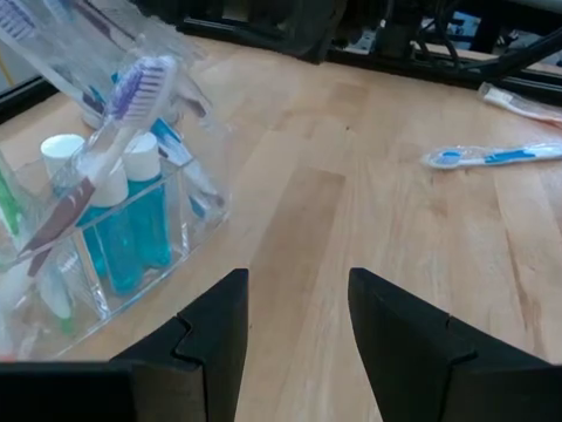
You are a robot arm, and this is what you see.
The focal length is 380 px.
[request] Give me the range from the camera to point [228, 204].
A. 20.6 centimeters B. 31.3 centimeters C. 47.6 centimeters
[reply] B
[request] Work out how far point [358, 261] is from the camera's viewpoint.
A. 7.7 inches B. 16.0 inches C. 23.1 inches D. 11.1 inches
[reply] D
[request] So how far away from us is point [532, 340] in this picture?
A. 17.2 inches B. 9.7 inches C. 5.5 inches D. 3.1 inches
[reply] B
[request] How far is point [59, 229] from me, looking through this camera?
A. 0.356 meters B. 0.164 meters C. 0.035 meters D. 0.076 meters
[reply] B
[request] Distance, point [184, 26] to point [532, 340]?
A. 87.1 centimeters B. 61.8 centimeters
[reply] B
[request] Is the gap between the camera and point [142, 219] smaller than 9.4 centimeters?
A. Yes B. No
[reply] B
